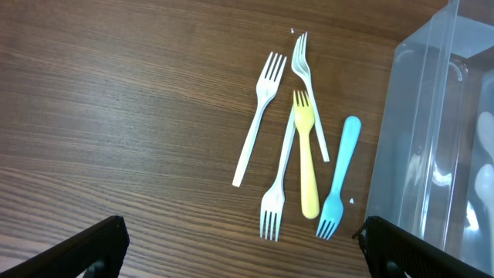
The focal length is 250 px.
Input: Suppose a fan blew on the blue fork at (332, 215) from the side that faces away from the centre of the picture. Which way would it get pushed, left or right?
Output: left
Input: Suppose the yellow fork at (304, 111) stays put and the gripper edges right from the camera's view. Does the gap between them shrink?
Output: yes
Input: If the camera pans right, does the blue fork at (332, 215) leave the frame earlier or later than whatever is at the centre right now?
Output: later
